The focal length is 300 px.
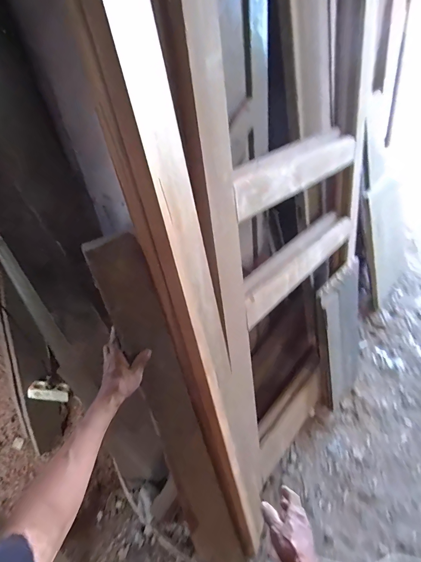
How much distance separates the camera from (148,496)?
1.177 metres

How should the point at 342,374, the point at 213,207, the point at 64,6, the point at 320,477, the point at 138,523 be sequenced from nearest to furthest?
1. the point at 64,6
2. the point at 213,207
3. the point at 138,523
4. the point at 320,477
5. the point at 342,374

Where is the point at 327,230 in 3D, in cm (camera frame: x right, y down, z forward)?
(45.2, -19.5, 117.1)

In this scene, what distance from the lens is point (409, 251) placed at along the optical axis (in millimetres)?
2338

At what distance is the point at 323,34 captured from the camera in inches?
41.40

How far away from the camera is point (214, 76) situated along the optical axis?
1.859 feet

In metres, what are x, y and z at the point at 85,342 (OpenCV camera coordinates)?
(-0.351, 0.173, 0.854)

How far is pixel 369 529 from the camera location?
1200 millimetres

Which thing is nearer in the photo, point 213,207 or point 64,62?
point 64,62

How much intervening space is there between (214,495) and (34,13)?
4.345ft

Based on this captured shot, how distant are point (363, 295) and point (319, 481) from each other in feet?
3.990

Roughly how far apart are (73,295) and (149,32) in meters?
0.596

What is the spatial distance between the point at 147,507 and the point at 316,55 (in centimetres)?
177.0

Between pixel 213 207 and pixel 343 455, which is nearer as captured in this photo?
pixel 213 207

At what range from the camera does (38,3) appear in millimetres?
423

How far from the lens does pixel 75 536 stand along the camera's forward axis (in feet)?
3.620

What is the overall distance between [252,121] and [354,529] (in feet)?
5.127

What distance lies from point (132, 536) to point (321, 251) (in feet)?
4.151

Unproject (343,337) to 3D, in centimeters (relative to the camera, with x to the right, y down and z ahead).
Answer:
(65.6, 27.7, 149.2)

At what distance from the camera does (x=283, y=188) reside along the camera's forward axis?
2.758ft

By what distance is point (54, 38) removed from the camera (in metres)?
0.451

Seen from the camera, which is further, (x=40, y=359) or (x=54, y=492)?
(x=40, y=359)

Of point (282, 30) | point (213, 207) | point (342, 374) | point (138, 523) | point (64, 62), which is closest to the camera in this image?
point (64, 62)
